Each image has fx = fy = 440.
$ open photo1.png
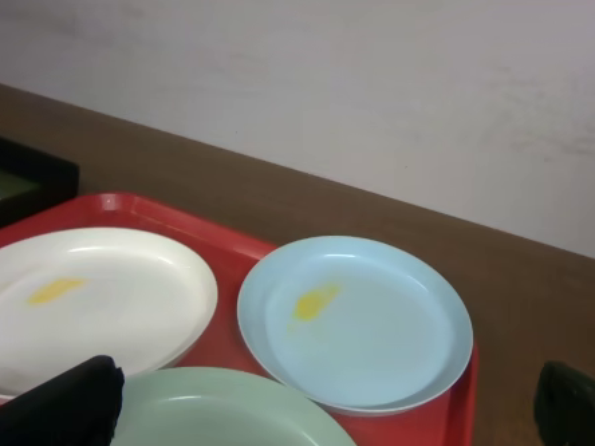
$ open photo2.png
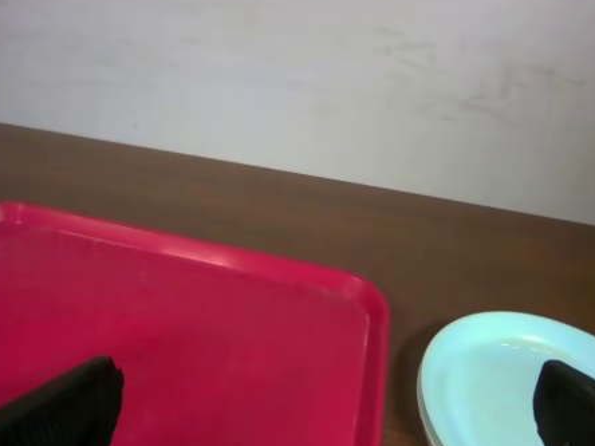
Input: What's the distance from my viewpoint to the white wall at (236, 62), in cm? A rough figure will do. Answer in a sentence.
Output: The white wall at (236, 62) appears at a camera distance of 58 cm.
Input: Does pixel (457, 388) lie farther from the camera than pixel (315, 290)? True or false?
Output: False.
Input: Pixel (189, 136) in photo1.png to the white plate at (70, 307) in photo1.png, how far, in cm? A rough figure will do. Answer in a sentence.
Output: A string stretched from pixel (189, 136) in photo1.png to the white plate at (70, 307) in photo1.png would measure 43 cm.
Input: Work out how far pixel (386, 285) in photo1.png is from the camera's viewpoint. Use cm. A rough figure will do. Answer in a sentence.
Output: The depth of pixel (386, 285) in photo1.png is 40 cm.
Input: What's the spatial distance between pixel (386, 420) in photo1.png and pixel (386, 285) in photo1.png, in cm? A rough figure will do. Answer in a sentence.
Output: distance from pixel (386, 420) in photo1.png to pixel (386, 285) in photo1.png is roughly 14 cm
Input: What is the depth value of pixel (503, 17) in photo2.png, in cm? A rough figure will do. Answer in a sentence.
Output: The distance from the camera to pixel (503, 17) in photo2.png is 49 cm.
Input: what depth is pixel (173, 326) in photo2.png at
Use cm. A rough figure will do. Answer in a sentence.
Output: The depth at pixel (173, 326) in photo2.png is 34 cm.
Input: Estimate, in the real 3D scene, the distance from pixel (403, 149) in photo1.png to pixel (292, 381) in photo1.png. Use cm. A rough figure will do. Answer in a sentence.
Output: The straight-line distance between pixel (403, 149) in photo1.png and pixel (292, 381) in photo1.png is 40 cm.
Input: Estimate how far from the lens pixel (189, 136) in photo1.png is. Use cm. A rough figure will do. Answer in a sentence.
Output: Pixel (189, 136) in photo1.png appears at a camera distance of 72 cm.
